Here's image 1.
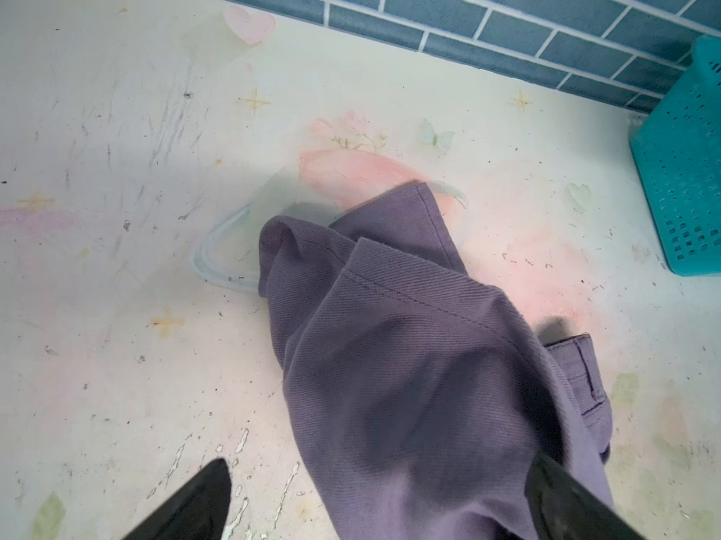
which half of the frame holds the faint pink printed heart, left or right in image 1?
left
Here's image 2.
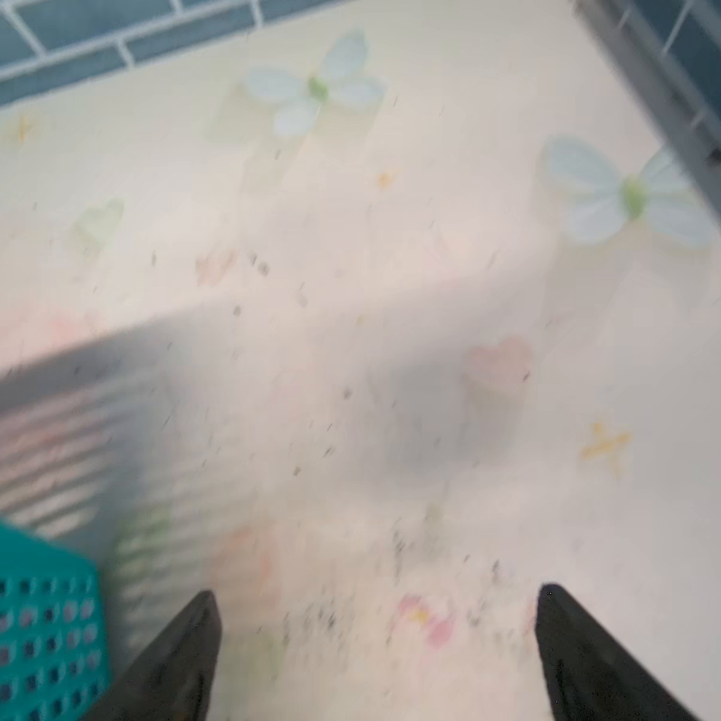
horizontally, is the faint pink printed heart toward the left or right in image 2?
right
